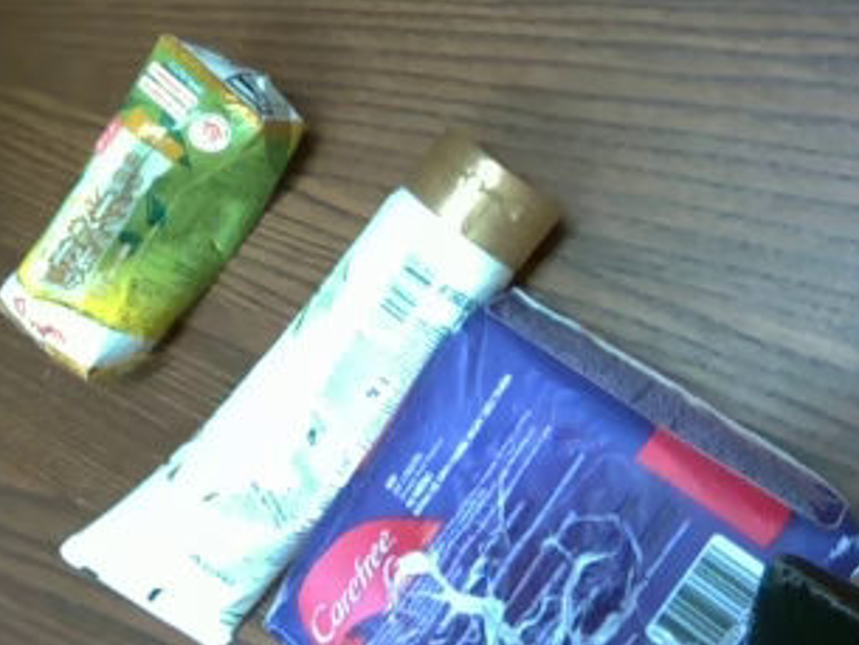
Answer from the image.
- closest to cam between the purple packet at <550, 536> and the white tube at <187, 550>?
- the purple packet
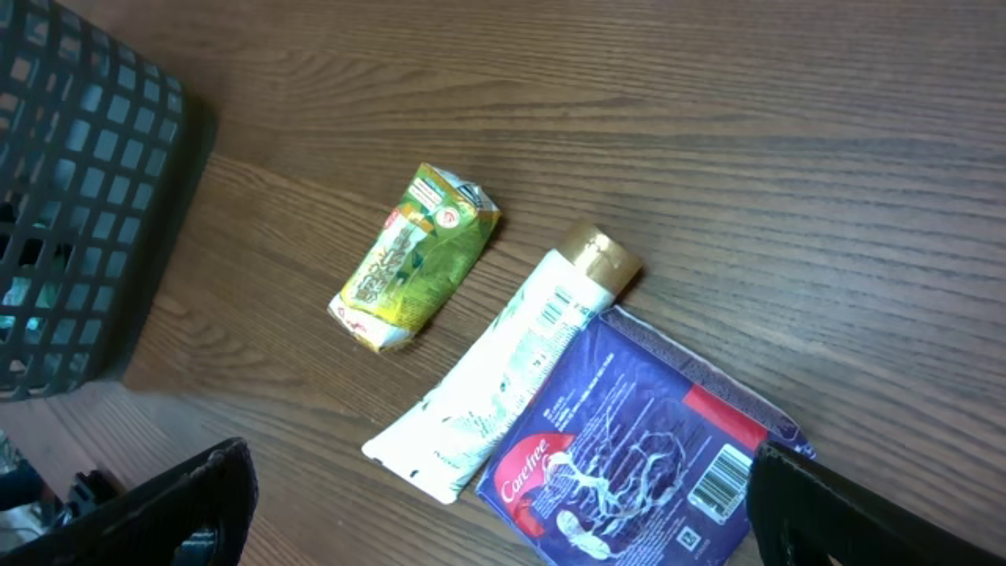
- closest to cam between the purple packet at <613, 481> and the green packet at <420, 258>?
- the purple packet
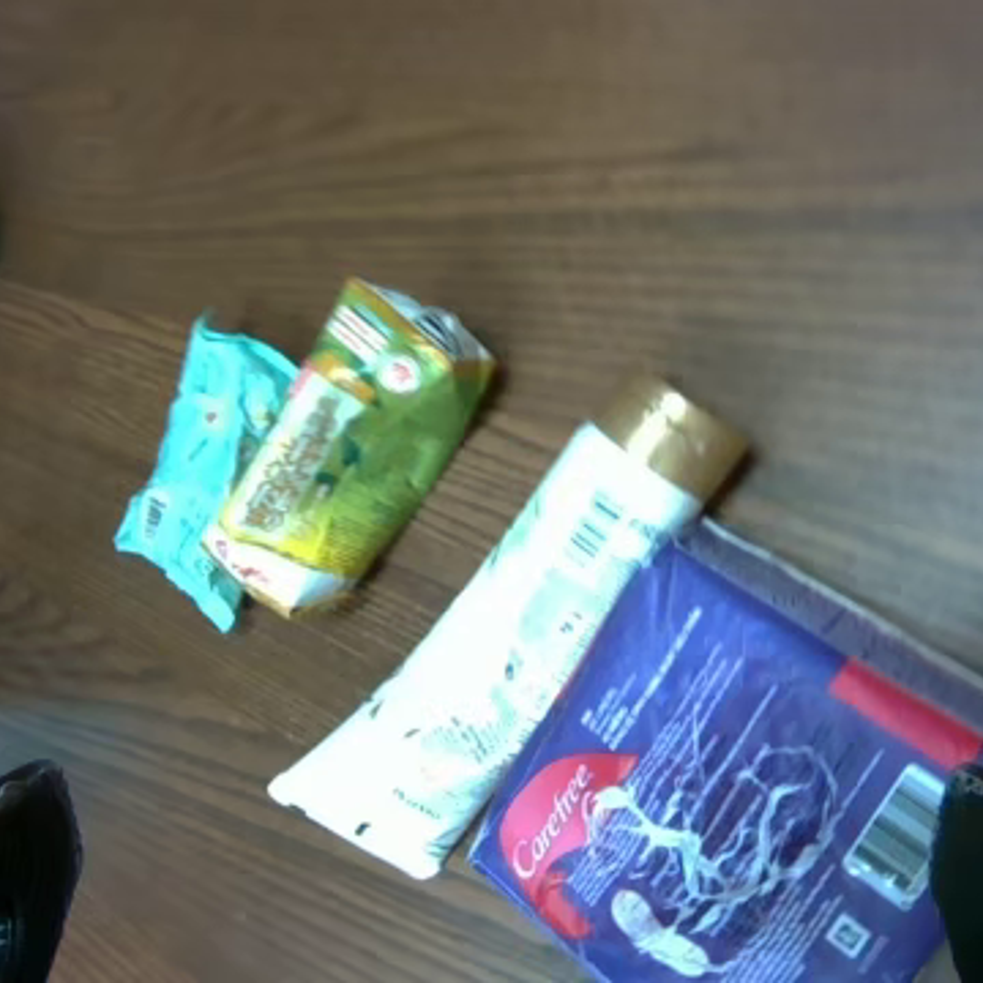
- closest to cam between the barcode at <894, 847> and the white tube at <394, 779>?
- the barcode
